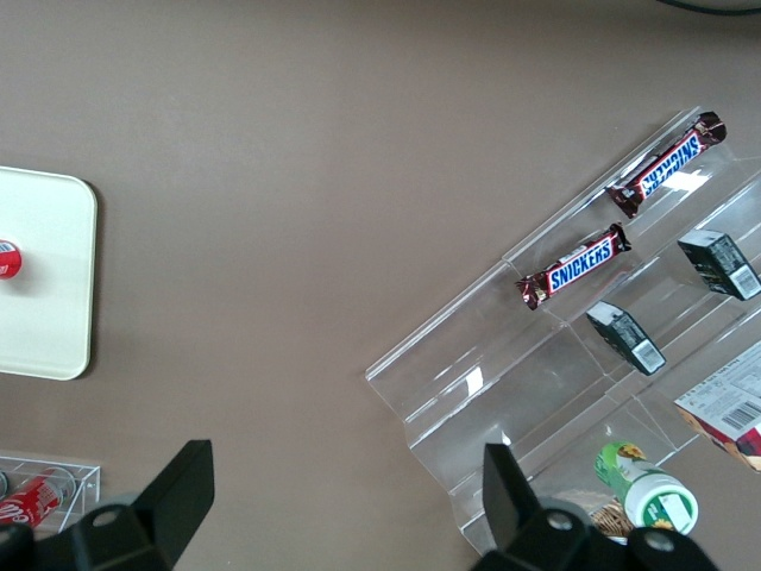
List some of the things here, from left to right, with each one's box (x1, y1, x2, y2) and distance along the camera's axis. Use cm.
1. clear plastic organizer: [366, 108, 761, 553], 59.8 cm
2. snickers candy bar: [516, 224, 630, 309], 53.1 cm
3. small black box: [586, 301, 666, 376], 46.6 cm

